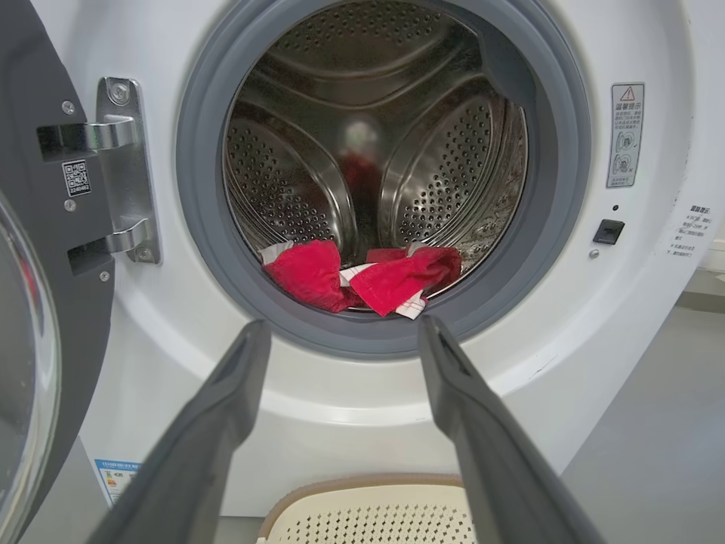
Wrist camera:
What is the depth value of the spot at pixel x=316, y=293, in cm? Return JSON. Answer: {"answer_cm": 38.4}
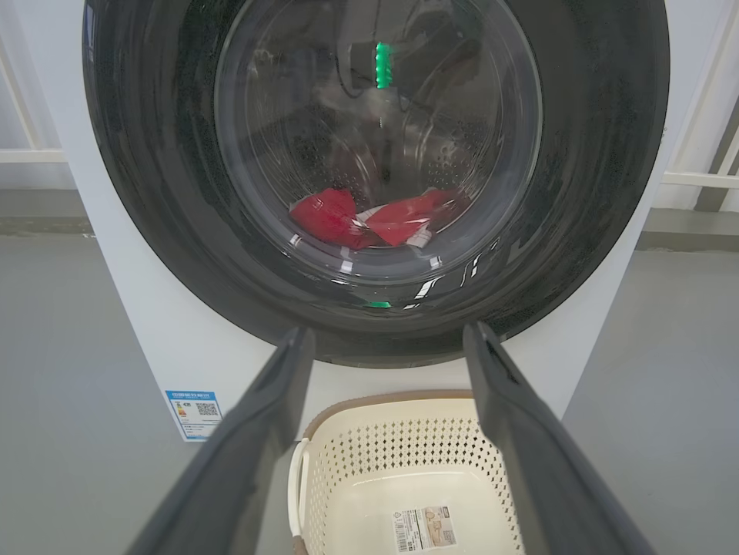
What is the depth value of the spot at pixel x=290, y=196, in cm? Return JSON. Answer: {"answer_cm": 44.2}
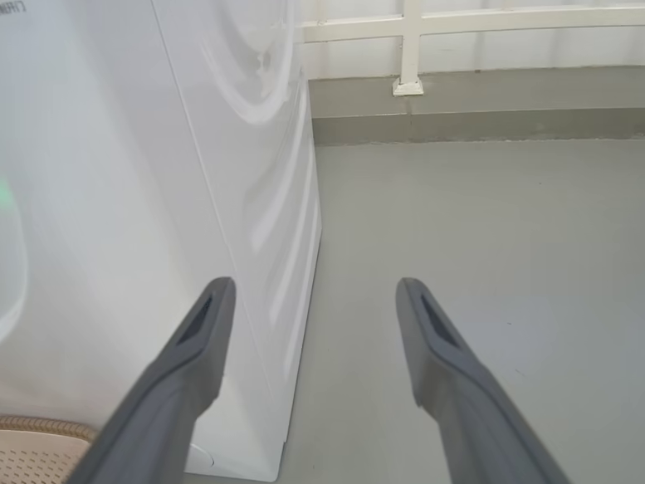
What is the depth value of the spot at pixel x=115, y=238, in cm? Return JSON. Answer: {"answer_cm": 18.5}
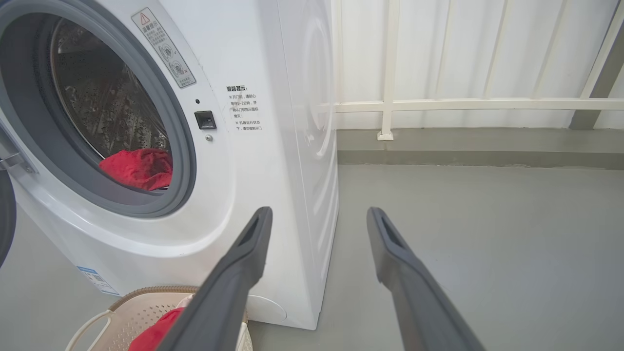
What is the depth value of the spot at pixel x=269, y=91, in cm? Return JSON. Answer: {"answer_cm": 22.4}
